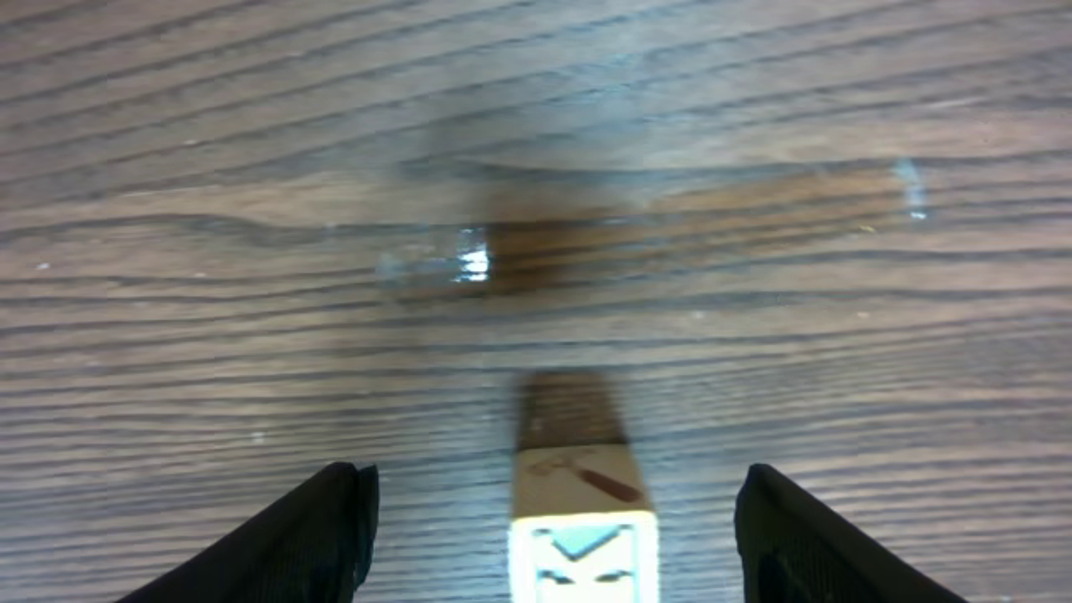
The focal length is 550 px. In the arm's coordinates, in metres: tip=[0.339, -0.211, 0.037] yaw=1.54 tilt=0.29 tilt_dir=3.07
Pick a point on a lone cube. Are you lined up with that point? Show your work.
Lone cube: pixel (582, 488)
Where the gripper would land: (532, 407)
Gap right in the image ≈ 0.011 m
Gap up in the image ≈ -0.013 m
Image right, in the arm's axes = (cos(yaw), sin(yaw)) = (cos(1.54), sin(1.54)) = (0.031, 1.000)
Image up, in the arm's axes = (-sin(yaw), cos(yaw)) = (-1.000, 0.031)
Move = gap right × image right + gap up × image up = 0.011 × (0.031, 1.000) + (-0.013) × (-1.000, 0.031) = (0.013, 0.011) m
Goal = tip + move = (0.339, -0.211) + (0.013, 0.011) = (0.352, -0.200) m
Length of the move = √(0.013² + 0.011²) = 0.017 m
Lined up (within 0.02 m)? 0.017 < 0.02, so yes
